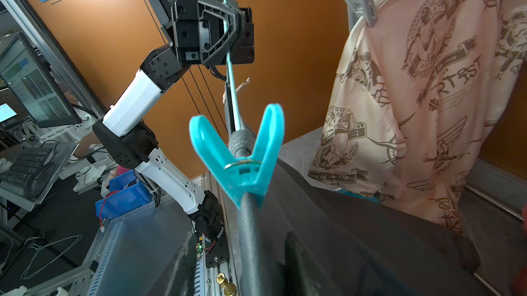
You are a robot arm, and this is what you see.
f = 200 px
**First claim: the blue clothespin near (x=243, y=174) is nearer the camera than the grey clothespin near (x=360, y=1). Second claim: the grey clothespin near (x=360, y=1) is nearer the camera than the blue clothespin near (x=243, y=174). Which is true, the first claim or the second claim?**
the first claim

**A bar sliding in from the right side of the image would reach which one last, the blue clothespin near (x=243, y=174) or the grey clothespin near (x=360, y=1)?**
the blue clothespin

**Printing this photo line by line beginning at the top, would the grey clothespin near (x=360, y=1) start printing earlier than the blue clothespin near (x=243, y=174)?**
yes

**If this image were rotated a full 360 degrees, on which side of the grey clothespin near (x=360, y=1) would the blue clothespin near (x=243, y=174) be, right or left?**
left

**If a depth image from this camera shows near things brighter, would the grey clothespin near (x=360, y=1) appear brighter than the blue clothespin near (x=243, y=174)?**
no

